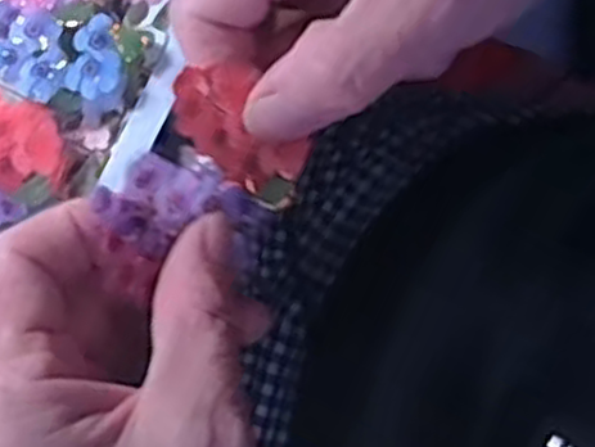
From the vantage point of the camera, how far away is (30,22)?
0.968ft

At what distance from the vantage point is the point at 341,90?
8.75 inches

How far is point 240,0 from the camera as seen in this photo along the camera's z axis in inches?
9.13

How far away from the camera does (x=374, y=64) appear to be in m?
0.220

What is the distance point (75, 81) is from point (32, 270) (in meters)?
0.097

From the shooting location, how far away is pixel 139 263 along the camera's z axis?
23.4 centimetres

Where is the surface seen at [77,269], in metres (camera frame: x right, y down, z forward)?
(-0.052, 0.011, 0.223)

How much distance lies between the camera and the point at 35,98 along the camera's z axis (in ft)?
0.949

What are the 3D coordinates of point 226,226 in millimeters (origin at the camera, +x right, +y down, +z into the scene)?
(-18, 1, 236)

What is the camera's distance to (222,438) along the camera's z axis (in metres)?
0.206

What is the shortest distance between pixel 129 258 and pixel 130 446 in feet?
0.164

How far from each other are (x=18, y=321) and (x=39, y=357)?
10 mm

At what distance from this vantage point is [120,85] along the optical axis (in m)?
0.292

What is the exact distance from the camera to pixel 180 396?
0.685 feet

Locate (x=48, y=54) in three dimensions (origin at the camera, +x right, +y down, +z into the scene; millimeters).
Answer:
(-80, -54, 292)
